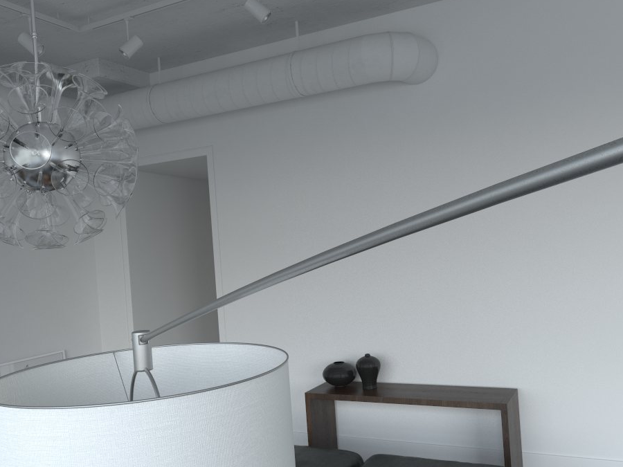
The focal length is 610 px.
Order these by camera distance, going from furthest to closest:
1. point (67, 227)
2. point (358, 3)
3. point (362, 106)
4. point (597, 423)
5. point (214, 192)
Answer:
1. point (67, 227)
2. point (214, 192)
3. point (362, 106)
4. point (358, 3)
5. point (597, 423)

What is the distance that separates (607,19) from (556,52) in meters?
0.33

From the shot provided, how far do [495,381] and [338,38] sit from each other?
267 cm

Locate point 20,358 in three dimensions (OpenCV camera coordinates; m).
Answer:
(-2.35, 1.01, 4.95)

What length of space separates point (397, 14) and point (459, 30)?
47 cm

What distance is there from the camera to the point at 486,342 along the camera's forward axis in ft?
13.3

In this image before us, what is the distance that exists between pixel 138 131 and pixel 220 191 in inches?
40.9

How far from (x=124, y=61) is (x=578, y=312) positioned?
12.7 ft

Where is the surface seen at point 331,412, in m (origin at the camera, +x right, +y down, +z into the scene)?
(0.15, 1.32, 4.49)

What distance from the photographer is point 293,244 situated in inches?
186

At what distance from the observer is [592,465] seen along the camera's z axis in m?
3.75

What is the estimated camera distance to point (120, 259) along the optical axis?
558 centimetres

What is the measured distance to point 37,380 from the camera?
0.99 meters

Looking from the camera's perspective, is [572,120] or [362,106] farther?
[362,106]

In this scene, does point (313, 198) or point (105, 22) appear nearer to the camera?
point (105, 22)

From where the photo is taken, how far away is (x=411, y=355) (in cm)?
431

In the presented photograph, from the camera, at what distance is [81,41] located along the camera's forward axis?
14.8ft

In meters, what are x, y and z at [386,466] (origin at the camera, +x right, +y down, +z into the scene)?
(0.38, 1.20, 3.12)

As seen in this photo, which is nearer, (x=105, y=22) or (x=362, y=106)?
(x=105, y=22)

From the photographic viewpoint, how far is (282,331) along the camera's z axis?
4.80 meters

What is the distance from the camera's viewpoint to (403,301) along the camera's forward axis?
4326 mm

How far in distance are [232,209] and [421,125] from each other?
169 cm

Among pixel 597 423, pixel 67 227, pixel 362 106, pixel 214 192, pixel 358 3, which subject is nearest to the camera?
pixel 597 423
